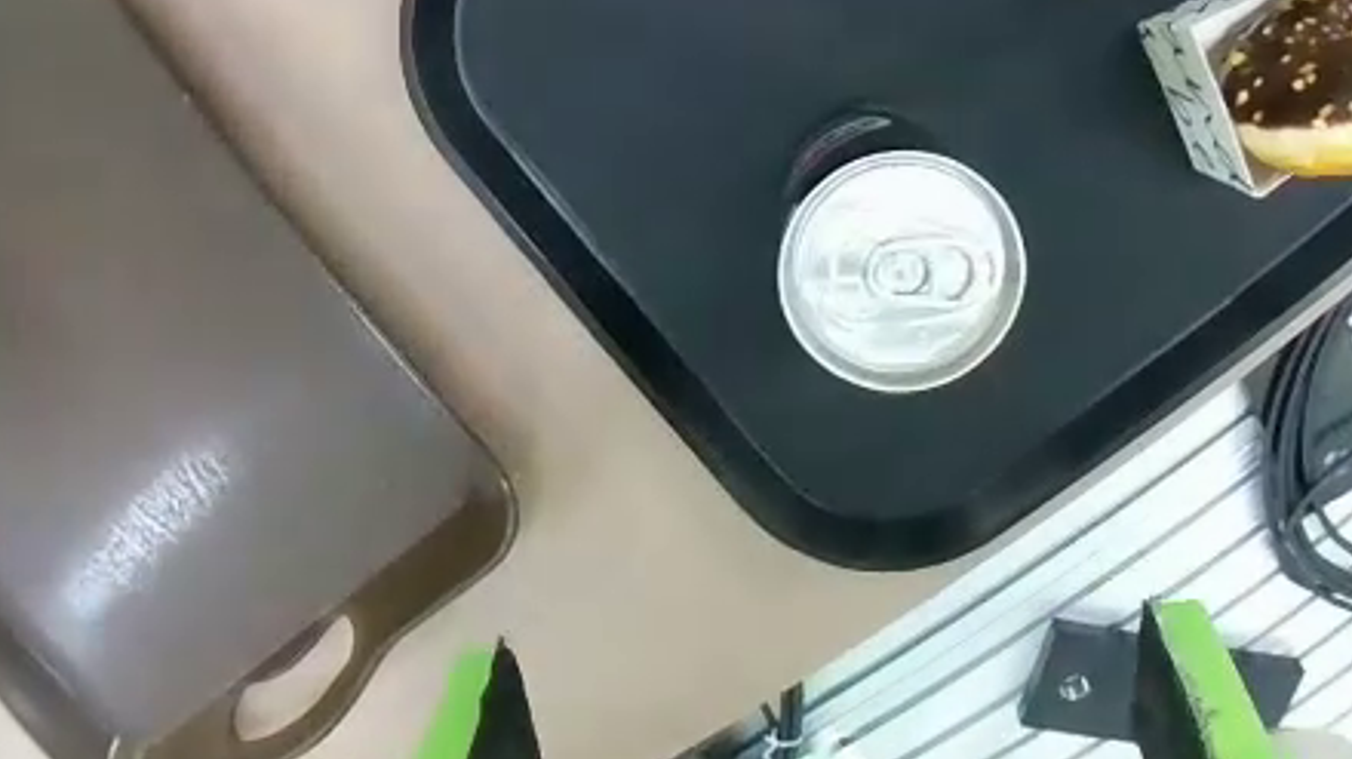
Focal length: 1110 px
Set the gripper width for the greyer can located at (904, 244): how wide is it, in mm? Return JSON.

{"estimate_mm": 52}

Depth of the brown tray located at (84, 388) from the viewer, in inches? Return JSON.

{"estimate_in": 14.7}

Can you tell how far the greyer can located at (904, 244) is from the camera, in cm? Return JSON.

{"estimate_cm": 22.8}

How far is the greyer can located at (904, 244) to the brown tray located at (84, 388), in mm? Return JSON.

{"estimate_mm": 328}

